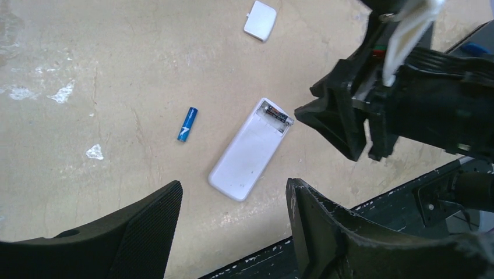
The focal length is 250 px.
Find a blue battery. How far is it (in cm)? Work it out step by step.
Pixel: (187, 124)
Edges: (181, 140), (194, 107)
Apparent span = √((194 - 181)² + (140 - 107)²) = 35 px
Real span ≈ 4.3 cm
Depth = focal length × real span / apparent span = 250 × 4.3 / 35 = 30.7 cm
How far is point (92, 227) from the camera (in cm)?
8.0
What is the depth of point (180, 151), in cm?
30.2
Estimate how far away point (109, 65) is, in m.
0.28
